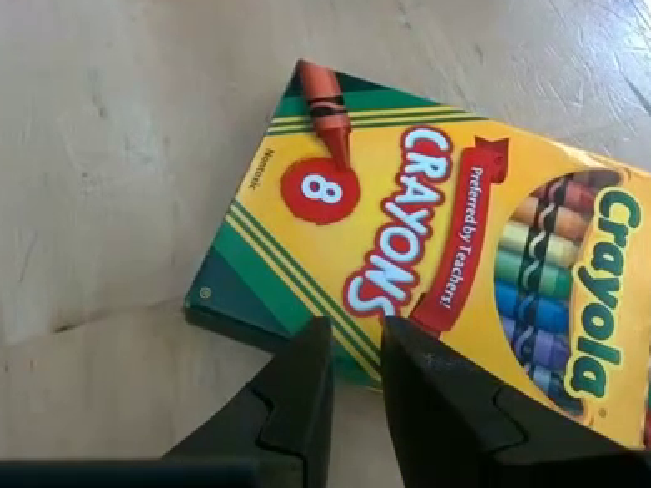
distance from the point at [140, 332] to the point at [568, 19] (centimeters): 15
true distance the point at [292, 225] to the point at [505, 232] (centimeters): 5
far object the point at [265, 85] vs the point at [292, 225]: point at [265, 85]
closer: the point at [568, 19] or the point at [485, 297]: point at [485, 297]
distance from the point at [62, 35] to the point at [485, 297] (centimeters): 14
